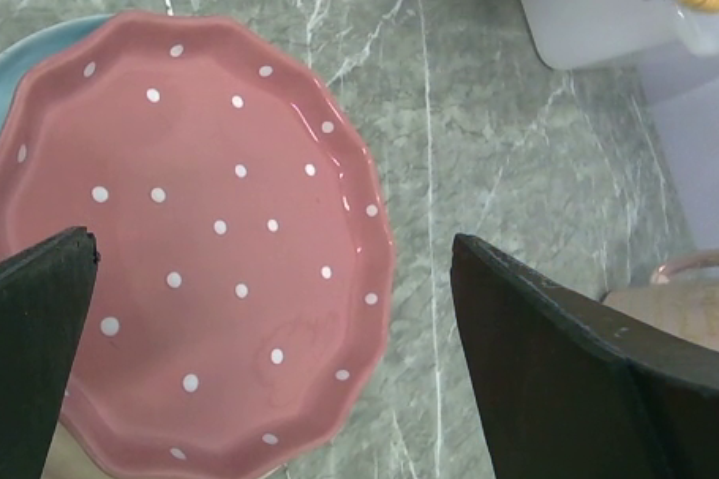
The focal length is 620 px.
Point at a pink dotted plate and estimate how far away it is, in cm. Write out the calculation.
Pixel: (169, 135)
Endpoints: (90, 37), (298, 452)
Size in the image = √((298 − 90)² + (452 − 37)²) = 464 px
True size ≈ 18.7 cm
Distance = focal length × true size / size in the image = 620 × 18.7 / 464 = 25.0 cm
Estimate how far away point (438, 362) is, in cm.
36.7
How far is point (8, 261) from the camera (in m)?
0.12
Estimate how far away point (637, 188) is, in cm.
61.7
